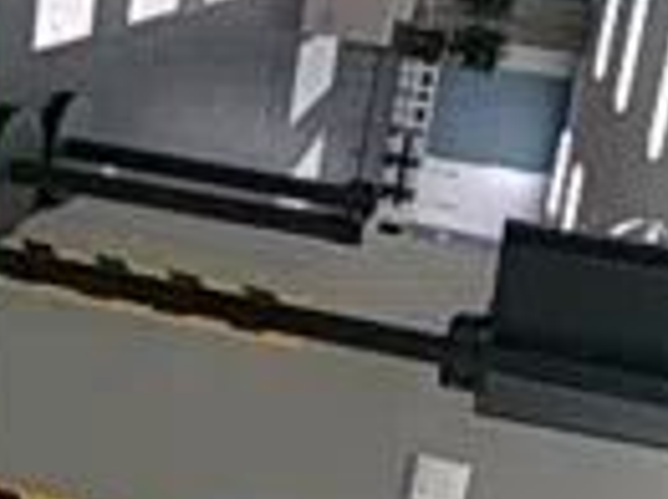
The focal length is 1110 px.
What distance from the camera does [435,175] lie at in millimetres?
11152

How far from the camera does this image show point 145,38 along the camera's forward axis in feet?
11.919

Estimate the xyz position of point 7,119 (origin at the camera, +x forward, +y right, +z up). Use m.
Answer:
(2.601, -0.786, 0.314)

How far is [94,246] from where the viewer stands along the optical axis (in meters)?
2.765

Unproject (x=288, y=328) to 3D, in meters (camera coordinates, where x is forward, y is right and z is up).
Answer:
(1.808, -0.076, -0.122)

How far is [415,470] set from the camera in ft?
8.800

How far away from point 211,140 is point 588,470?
2.794 metres

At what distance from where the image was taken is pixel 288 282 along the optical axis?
2762 millimetres

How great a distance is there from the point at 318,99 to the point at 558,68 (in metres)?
3.418

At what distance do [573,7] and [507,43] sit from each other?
0.705 m

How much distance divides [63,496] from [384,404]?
33.66 inches

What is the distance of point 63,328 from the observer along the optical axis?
271.9cm

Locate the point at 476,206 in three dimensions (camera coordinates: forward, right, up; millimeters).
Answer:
(11029, 1394, 455)

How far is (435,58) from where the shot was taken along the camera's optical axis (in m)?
10.625

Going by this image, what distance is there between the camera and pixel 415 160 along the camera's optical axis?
425.81 inches

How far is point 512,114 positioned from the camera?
35.540 ft
